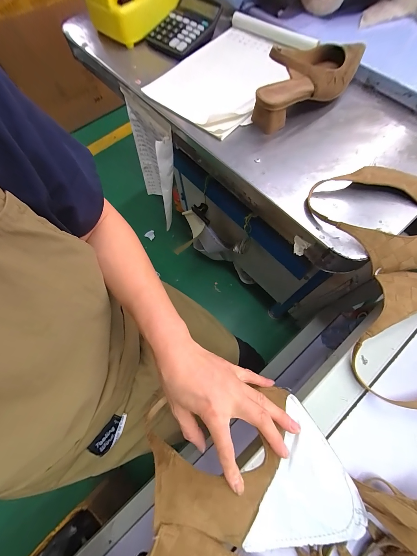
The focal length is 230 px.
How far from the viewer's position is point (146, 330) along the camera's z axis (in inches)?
10.01

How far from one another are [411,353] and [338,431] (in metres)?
0.13

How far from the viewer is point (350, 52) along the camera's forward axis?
39.8 cm

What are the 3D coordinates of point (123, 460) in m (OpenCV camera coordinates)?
(-0.151, 0.326, 0.404)

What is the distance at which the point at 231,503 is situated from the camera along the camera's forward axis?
0.741 ft

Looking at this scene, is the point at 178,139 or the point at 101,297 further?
the point at 178,139

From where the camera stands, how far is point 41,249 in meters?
0.18

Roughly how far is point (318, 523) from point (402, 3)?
2.949 feet

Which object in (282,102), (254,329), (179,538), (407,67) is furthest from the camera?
(254,329)

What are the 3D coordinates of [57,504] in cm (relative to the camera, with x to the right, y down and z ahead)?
(-60.5, 90.8, 90.7)

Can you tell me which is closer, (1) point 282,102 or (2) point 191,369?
(2) point 191,369

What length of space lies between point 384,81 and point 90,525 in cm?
138.7

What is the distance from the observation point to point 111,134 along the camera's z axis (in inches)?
64.01

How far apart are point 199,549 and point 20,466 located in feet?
0.60

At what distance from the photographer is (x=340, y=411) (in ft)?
0.85

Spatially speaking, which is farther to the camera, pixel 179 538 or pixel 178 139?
pixel 178 139

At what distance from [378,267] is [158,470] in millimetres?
375

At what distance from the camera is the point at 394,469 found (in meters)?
0.24

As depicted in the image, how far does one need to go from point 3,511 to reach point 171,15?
5.567ft

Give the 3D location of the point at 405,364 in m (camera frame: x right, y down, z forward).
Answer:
(0.240, 0.105, 0.275)

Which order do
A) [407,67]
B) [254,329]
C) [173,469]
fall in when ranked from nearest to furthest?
[173,469]
[407,67]
[254,329]

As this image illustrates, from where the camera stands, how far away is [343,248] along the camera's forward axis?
31.5 centimetres

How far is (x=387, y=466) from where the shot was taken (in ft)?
0.78
